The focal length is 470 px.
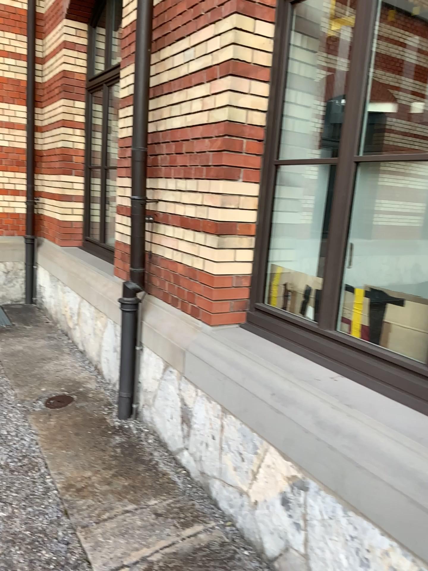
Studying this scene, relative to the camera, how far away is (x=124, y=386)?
318 cm

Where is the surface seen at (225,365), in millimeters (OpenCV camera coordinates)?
(58, 420, 2299)

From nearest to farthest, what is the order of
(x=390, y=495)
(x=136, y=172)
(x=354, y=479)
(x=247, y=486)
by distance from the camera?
(x=390, y=495)
(x=354, y=479)
(x=247, y=486)
(x=136, y=172)

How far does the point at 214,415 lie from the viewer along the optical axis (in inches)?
93.4

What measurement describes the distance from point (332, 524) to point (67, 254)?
3.81 metres

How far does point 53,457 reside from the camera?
2691mm

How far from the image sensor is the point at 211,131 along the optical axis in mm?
2547

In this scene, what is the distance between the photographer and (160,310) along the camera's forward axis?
119 inches

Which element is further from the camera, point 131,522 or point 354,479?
point 131,522

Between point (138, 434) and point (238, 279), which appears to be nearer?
point (238, 279)

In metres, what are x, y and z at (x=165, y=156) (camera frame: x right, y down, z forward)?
(-0.30, -0.76, 2.91)

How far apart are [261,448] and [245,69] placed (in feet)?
5.99

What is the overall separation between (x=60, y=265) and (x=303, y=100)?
3.13 m

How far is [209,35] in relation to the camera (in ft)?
8.23

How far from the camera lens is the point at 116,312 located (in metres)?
3.66

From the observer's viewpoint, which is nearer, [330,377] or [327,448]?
[327,448]

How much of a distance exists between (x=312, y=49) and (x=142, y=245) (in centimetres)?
154

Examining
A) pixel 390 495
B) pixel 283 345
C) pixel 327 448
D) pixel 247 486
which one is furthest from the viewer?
pixel 283 345

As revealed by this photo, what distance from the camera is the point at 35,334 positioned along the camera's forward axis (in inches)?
186

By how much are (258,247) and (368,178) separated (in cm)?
70

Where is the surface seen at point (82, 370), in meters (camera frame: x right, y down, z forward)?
(-1.08, 0.75, 3.91)

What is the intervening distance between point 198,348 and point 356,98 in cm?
145

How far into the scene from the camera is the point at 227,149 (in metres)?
2.48
